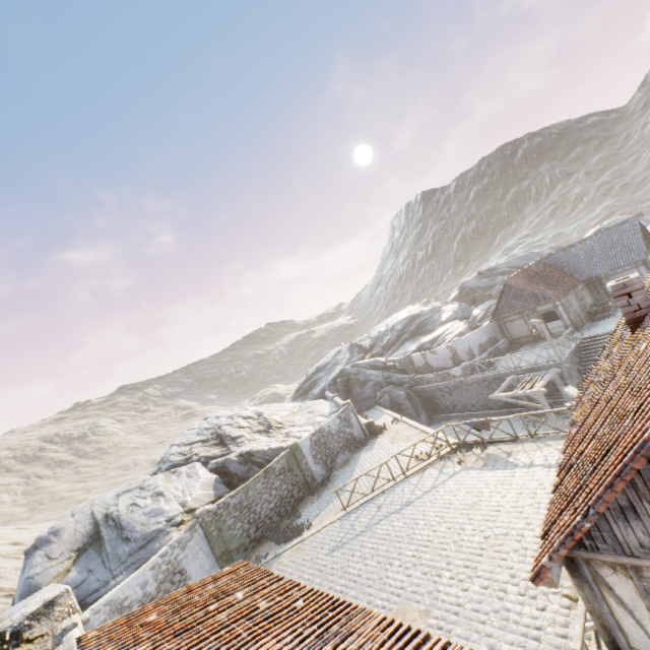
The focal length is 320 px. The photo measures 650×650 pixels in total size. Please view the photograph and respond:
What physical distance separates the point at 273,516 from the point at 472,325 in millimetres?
27470

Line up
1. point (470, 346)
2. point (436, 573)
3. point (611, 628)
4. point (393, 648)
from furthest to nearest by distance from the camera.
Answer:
1. point (470, 346)
2. point (436, 573)
3. point (611, 628)
4. point (393, 648)

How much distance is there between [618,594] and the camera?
5.40 metres

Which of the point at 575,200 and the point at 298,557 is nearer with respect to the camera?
the point at 298,557

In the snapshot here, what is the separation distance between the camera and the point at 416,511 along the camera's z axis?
1365cm

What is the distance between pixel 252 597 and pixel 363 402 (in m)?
26.9

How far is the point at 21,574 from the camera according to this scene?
15.9 m

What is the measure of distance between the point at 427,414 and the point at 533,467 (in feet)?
61.0

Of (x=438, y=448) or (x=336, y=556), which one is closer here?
(x=336, y=556)

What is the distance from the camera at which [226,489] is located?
20.8 m

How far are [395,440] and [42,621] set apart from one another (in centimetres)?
1850

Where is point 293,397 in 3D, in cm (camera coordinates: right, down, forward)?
(-460, 1043, 4669)

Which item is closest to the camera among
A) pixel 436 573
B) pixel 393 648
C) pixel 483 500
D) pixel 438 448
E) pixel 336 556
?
pixel 393 648

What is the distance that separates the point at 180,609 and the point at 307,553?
8.00 m

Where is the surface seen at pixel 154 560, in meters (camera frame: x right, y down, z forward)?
(-7.48, 10.33, 14.28)

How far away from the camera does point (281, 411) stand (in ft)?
118

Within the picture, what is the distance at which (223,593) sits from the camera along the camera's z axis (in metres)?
8.17

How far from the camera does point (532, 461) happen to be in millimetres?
13148

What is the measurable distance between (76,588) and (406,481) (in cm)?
1566

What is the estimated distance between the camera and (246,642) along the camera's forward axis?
602 centimetres

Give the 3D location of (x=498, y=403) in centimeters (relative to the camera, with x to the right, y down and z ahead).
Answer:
(1377, 626, 2584)

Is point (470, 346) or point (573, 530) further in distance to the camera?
point (470, 346)

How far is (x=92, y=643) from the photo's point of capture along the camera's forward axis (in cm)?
712
